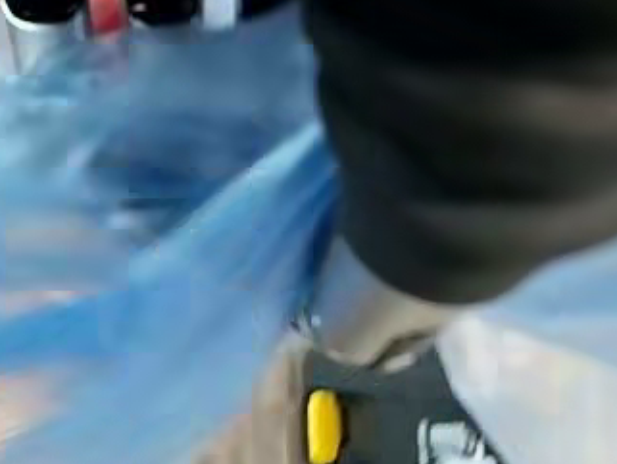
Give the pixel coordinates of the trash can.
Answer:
[416,457]

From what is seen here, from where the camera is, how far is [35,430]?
128mm

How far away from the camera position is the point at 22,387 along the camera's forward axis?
0.422 feet

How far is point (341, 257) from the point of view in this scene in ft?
0.341

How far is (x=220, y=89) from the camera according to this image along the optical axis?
0.127 meters

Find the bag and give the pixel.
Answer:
[4, 297]

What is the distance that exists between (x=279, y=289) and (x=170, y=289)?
23 mm

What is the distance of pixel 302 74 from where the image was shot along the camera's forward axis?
0.387ft

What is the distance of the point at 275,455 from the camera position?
1.035 m

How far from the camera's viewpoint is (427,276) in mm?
89

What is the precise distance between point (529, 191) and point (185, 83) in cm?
8.5

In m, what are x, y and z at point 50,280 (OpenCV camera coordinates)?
(-0.058, 0.011, 0.131)

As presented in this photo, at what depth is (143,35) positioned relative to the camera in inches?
4.94

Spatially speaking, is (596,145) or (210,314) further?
(210,314)

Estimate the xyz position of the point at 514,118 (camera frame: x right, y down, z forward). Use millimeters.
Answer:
(19, -11, 58)

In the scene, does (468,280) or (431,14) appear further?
(468,280)

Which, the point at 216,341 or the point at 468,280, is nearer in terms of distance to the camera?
the point at 468,280

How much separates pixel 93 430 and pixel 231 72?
0.270ft

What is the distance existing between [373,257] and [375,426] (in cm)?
99.1
